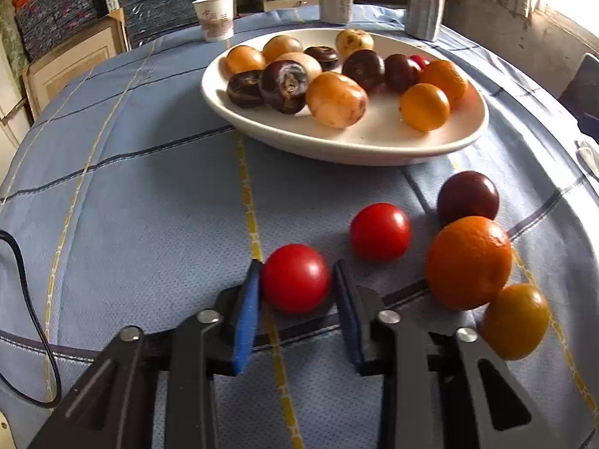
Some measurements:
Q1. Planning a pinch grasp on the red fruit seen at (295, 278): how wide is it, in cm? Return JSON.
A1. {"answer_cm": 2.9}

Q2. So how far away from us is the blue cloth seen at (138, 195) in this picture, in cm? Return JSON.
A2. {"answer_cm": 16.6}

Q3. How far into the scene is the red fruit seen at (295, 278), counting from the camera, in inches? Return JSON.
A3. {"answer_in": 4.0}

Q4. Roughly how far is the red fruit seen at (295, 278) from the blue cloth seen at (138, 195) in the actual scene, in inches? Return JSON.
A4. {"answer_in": 5.3}

